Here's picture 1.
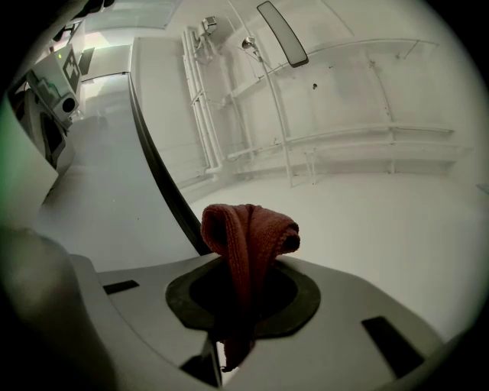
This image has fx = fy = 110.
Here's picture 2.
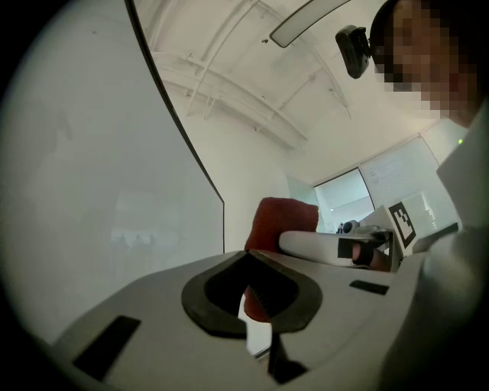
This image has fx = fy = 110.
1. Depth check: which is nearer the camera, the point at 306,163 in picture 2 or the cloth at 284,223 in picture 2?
the cloth at 284,223 in picture 2
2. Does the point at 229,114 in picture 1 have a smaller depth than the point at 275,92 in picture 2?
no
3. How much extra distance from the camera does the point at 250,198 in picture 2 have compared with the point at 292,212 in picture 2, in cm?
117 cm
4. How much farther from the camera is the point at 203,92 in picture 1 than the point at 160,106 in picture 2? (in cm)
106 cm
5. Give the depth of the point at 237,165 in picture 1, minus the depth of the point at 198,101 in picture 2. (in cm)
85 cm
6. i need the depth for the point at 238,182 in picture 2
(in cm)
130 cm
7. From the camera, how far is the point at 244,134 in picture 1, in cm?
214 cm
